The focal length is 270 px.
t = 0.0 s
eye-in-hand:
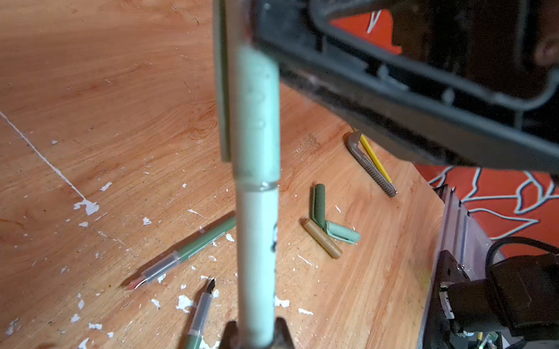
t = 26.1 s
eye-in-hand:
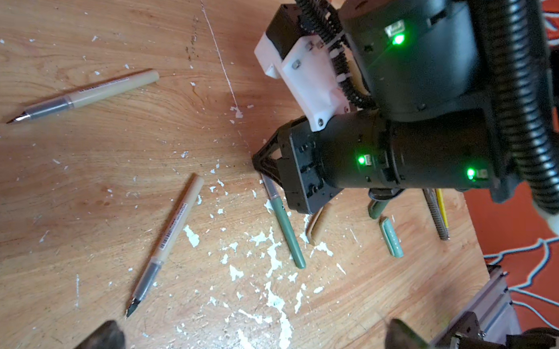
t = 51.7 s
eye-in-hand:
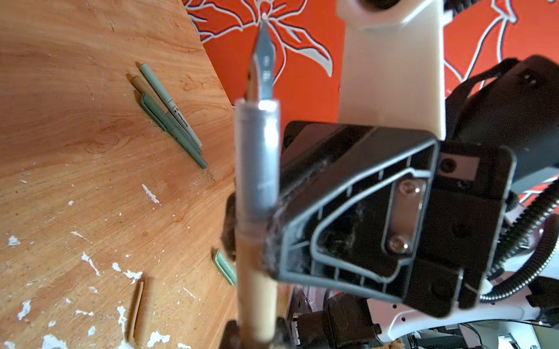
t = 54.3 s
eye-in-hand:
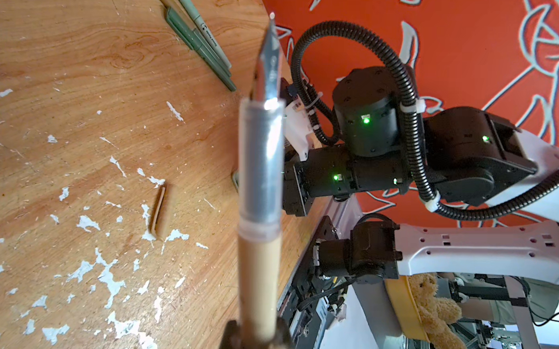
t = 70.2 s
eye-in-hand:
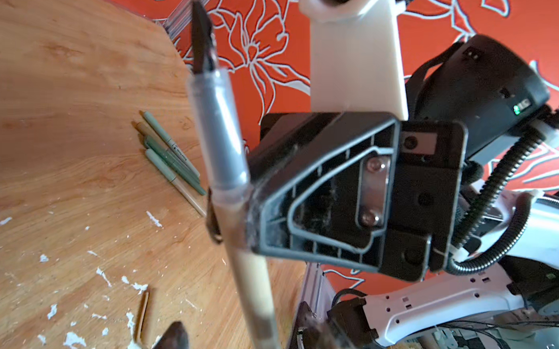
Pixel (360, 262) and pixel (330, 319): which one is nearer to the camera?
Pixel (360, 262).
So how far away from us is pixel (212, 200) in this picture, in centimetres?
7.2 cm.
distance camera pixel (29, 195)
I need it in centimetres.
23.5 cm.
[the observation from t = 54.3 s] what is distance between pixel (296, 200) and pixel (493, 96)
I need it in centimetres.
51.9 cm.
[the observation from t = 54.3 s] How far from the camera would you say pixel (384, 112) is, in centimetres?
24.1 cm.
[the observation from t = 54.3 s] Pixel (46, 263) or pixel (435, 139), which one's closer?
Pixel (46, 263).
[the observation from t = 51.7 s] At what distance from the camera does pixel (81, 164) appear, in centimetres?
23.7 cm.
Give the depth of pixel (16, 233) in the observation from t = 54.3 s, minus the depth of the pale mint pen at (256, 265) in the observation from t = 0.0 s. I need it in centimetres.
11.2 cm.
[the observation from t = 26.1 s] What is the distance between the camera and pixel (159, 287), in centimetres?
21.6 cm.
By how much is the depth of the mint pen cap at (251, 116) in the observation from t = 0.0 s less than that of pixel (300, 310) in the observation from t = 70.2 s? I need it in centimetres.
51.3 cm.
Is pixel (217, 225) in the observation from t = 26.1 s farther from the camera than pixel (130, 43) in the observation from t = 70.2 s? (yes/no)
No.
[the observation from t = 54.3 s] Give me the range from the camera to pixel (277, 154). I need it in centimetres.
6.2 cm.
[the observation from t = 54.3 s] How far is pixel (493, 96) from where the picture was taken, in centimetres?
59.4 cm.
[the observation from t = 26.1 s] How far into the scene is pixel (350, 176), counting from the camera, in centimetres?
20.8 cm.
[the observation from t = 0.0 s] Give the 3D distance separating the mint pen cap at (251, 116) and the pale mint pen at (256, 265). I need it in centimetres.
3.4 cm.
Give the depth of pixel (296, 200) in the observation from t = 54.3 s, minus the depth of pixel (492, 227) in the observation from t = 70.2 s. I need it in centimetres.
6.8 cm.
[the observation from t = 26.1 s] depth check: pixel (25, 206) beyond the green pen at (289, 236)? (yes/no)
No.
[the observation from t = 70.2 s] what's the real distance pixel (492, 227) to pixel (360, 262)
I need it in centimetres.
20.3 cm.
